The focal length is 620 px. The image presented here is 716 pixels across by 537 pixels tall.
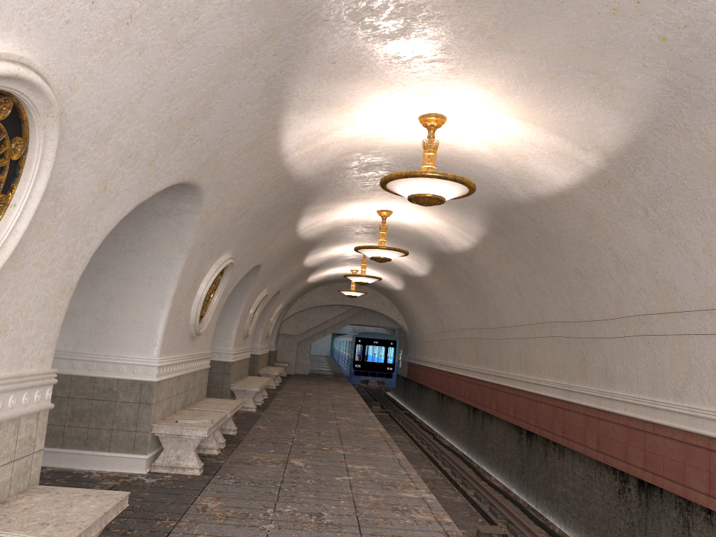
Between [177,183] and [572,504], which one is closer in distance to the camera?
[177,183]

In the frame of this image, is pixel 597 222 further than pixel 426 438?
No

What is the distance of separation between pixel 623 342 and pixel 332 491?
402 cm

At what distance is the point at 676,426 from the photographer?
6.52m

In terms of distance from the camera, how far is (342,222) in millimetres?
12197

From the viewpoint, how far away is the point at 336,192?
9.50 metres

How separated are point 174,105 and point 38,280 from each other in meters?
1.38

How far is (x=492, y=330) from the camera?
13351 millimetres

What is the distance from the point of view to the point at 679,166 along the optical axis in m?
5.28

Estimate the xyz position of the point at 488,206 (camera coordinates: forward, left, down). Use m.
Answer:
(9.12, -1.92, -0.91)

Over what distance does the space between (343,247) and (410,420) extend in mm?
7592

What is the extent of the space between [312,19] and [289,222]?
6110 mm

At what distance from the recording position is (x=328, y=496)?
250 inches

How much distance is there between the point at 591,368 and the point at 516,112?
4.26 meters

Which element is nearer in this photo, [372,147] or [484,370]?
[372,147]

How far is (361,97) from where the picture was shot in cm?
586

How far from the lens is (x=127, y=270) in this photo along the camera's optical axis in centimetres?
671

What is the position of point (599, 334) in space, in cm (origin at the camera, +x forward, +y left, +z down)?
(832, -324, 89)

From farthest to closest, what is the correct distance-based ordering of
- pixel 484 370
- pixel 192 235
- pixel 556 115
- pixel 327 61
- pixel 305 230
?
pixel 484 370, pixel 305 230, pixel 192 235, pixel 556 115, pixel 327 61

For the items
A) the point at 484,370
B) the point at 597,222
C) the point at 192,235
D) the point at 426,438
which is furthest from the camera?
the point at 426,438

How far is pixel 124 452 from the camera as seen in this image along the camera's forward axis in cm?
664

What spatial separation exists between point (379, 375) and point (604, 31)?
24.6 metres

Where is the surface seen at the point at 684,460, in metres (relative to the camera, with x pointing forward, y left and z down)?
(6.38, -3.36, 1.97)
